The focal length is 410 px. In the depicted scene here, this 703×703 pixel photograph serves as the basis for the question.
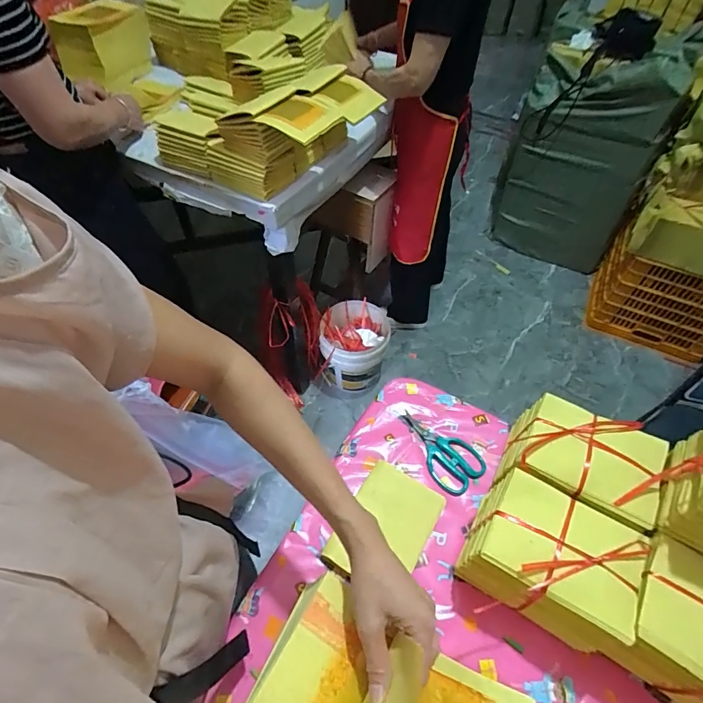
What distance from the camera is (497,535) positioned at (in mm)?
473

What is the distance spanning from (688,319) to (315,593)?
65.48 inches

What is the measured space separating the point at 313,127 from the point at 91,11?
1017 millimetres

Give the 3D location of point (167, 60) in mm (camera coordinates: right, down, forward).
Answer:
(-591, -935, 1325)

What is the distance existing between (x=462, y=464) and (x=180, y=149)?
0.934m

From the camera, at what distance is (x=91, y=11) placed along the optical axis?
1.258 metres

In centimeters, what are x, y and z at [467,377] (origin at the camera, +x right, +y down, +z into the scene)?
(44.6, 10.2, 158.7)

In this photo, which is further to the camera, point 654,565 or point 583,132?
point 583,132

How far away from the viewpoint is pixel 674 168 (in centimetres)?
132.9

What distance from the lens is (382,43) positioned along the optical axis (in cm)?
121.8

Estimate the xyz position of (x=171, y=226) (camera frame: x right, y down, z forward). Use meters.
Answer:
(-0.714, -0.495, 1.640)

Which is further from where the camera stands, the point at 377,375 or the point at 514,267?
the point at 514,267

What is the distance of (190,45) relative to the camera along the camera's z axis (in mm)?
1256

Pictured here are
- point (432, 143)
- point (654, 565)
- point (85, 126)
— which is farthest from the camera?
point (432, 143)

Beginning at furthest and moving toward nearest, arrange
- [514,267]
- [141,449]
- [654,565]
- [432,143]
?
[514,267], [432,143], [654,565], [141,449]

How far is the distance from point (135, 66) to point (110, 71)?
7.7 cm

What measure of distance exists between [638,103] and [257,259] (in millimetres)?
1384

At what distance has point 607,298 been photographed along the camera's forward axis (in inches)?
62.13

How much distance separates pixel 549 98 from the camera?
58.95 inches

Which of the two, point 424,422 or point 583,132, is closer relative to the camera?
point 424,422

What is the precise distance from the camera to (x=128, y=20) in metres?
1.299

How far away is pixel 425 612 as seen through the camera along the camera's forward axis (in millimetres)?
358

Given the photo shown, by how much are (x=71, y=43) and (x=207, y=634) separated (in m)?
1.531
